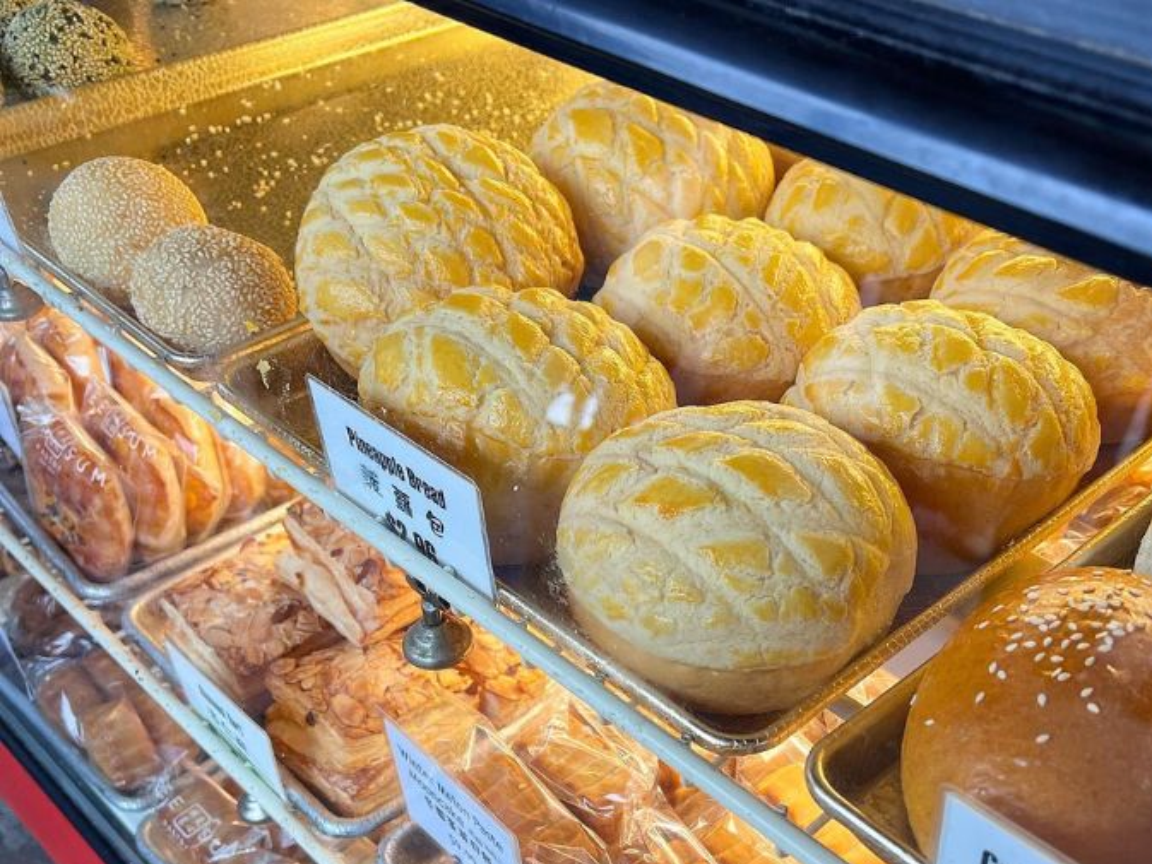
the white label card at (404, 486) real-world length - 0.090 m
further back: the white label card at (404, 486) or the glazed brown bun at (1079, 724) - the white label card
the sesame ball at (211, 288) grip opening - 0.066 m
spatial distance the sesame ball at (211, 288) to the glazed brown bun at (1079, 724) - 0.410 m
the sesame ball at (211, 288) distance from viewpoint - 0.756 m
